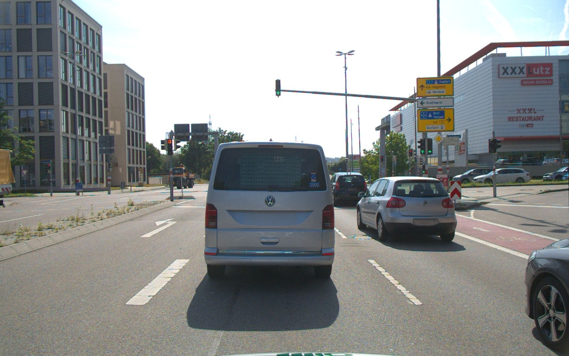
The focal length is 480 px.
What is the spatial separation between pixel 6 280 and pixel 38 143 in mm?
66468

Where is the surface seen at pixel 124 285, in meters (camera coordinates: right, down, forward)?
(-2.29, 1.45, 6.63)

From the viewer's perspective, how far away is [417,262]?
8294mm

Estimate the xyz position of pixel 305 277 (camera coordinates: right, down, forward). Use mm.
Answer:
(234, 1373, 6737)

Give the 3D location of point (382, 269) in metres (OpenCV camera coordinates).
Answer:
(1.51, 1.46, 7.72)

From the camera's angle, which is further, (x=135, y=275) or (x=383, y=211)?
(x=383, y=211)

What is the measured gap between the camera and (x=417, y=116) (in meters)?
26.0

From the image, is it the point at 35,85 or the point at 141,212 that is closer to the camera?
the point at 141,212

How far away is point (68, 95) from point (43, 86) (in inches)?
146

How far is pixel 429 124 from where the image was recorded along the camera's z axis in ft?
85.2

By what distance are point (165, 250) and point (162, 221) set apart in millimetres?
5954

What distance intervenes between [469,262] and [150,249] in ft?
20.1

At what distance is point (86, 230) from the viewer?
12209 millimetres

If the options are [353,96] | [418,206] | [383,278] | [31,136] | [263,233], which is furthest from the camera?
[31,136]

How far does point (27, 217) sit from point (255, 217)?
51.6ft

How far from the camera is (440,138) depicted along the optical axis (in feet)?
85.0

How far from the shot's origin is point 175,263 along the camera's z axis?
819 centimetres

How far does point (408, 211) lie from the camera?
10.5 meters

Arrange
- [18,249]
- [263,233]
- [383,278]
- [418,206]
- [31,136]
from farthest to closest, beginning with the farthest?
[31,136]
[418,206]
[18,249]
[383,278]
[263,233]

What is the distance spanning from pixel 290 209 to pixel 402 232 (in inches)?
194

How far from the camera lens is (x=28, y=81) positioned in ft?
215

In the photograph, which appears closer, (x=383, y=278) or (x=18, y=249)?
(x=383, y=278)

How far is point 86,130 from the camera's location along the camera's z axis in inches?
2973
